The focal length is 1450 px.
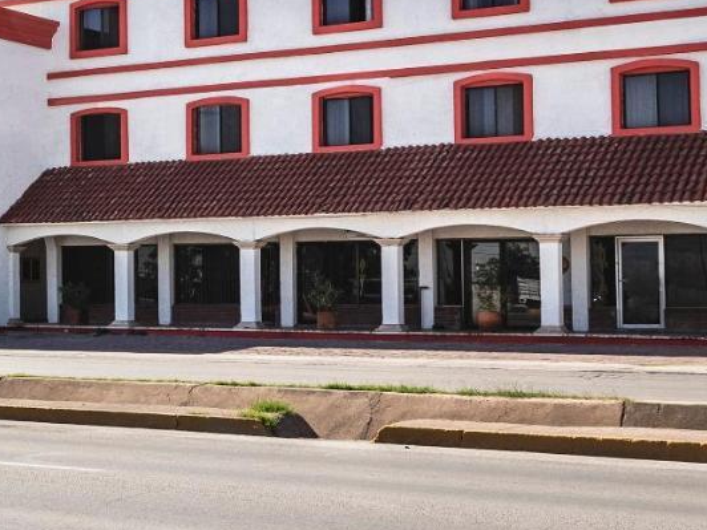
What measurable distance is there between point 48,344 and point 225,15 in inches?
392

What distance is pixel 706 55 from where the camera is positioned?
30.9 metres

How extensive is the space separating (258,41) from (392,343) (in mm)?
9122

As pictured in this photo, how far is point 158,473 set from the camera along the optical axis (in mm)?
11810

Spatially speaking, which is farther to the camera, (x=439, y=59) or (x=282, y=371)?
(x=439, y=59)

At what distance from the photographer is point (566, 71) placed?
1269 inches

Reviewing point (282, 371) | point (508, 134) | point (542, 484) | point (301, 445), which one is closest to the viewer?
point (542, 484)

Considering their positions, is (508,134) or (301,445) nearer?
(301,445)

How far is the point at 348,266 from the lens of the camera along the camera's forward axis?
34952 millimetres

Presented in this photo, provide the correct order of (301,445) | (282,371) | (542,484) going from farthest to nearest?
(282,371), (301,445), (542,484)

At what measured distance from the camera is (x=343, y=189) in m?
32.7

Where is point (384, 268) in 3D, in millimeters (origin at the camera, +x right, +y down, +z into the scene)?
(675, 81, 32586)

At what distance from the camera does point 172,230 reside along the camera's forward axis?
113 ft

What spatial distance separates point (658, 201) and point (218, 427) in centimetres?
1593

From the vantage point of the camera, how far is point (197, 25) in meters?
36.4

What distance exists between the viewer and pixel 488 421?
14.6m

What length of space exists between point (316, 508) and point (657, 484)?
299 cm

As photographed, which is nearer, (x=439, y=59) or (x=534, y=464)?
(x=534, y=464)

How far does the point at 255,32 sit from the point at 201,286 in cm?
654

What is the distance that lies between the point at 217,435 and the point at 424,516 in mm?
5470

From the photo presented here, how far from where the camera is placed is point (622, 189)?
29628 millimetres

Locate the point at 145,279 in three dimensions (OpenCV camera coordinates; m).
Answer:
(-5.38, 0.39, 37.34)

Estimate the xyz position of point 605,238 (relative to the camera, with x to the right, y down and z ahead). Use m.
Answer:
(5.41, -0.59, 32.19)
